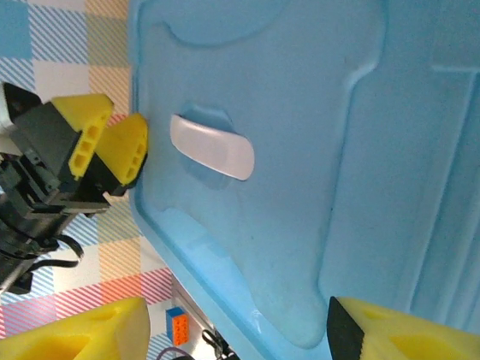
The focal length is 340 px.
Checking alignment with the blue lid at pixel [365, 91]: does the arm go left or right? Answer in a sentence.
The lateral correction needed for the blue lid at pixel [365, 91] is to the right.
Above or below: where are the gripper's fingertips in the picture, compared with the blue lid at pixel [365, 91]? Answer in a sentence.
In the picture, the gripper's fingertips are below the blue lid at pixel [365, 91].
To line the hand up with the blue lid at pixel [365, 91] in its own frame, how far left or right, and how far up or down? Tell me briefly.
Shift 4.4 cm to the right and 5.1 cm up.
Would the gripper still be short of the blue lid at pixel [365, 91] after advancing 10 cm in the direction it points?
nope
